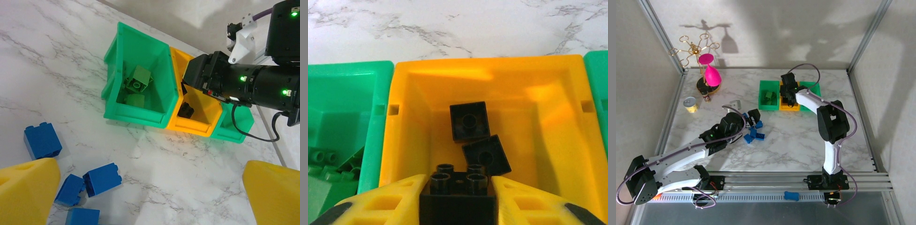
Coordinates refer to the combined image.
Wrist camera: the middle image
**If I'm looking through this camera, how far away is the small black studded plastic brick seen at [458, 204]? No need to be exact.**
7 centimetres from the camera.

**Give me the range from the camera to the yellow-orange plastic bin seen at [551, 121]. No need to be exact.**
It's roughly 14 centimetres from the lens.

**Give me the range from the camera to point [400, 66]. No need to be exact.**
Depth: 12 centimetres.

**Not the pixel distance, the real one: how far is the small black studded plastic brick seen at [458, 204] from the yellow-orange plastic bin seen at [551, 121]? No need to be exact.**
roughly 10 centimetres

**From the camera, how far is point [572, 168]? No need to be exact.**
11 centimetres or so.

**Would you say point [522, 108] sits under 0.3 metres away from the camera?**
Yes.

